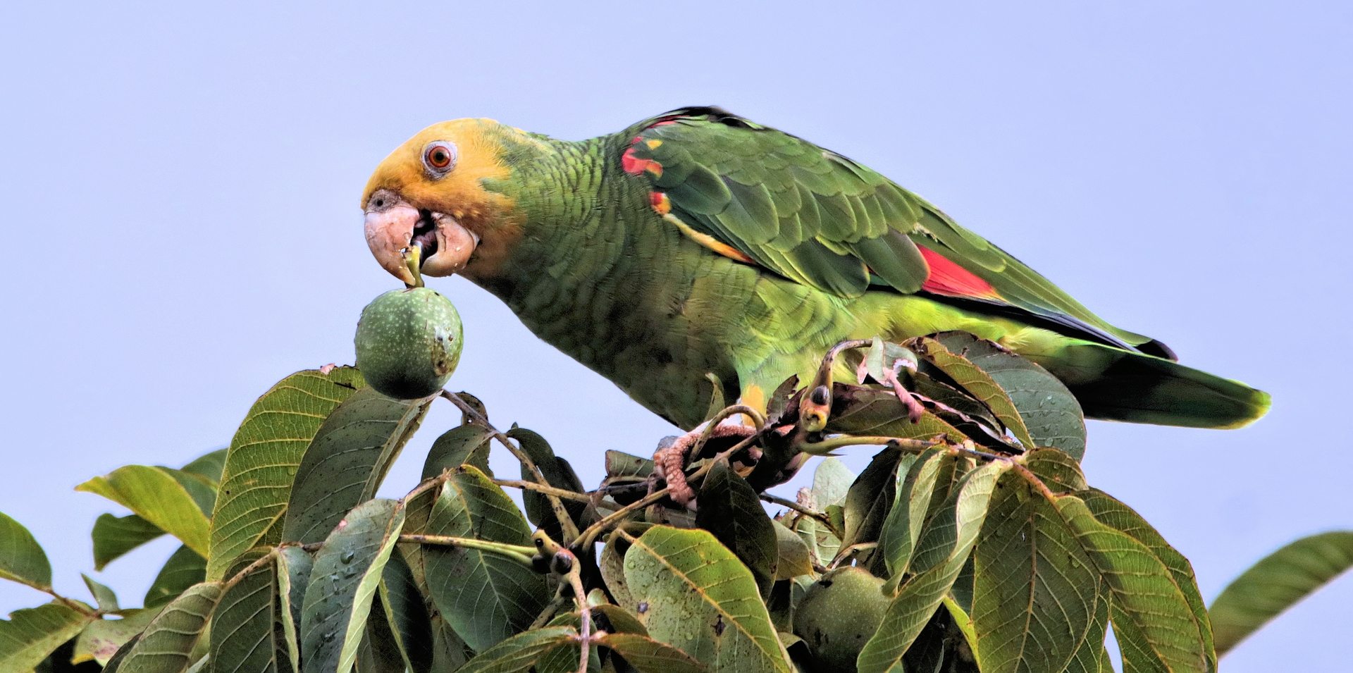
<question>Please compute the straight-line distance between the green nut @ <409, 343> and the green leaf @ <270, 459>. Roughly is fine.</question>
<answer>It's about 8 centimeters.</answer>
<question>Is the distance from the camera to the green nut @ <409, 343> smaller than the distance from the camera to the surface at <873, 248>?</question>
<answer>Yes.</answer>
<question>What distance separates the green leaf @ <270, 459> from the camera? Roughly is fine.</question>
<answer>It's 56 centimeters away.</answer>
